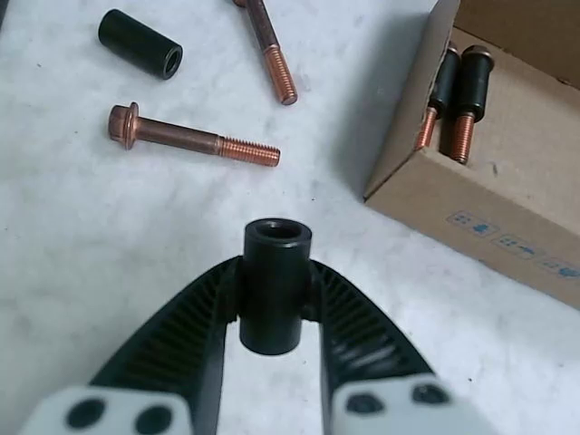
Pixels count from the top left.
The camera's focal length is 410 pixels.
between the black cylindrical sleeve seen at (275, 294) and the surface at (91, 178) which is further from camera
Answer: the surface at (91, 178)
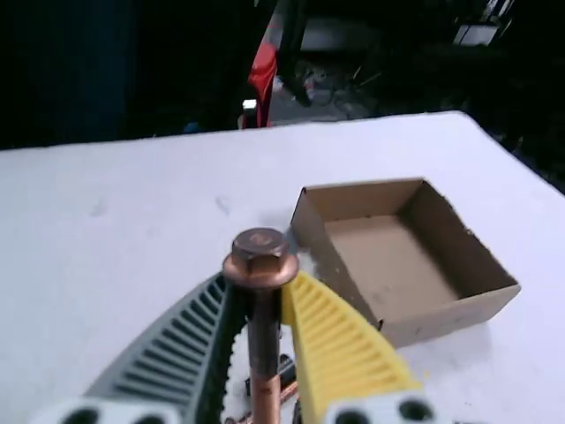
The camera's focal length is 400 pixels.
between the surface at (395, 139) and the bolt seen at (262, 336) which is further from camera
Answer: the surface at (395, 139)
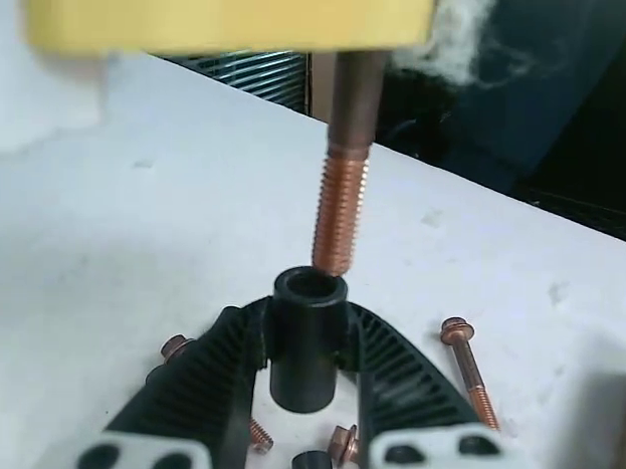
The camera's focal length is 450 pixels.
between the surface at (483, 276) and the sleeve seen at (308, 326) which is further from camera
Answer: the surface at (483, 276)
